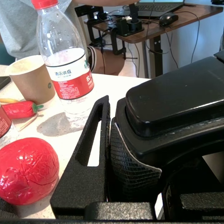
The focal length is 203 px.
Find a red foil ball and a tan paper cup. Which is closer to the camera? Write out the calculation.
Red foil ball: at (24, 170), depth ≈ 22.3 cm
Tan paper cup: at (31, 80), depth ≈ 37.9 cm
Depths: 22.3 < 37.9
Answer: red foil ball
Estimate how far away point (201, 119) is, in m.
0.07
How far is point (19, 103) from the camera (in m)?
0.40
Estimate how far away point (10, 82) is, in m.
0.57
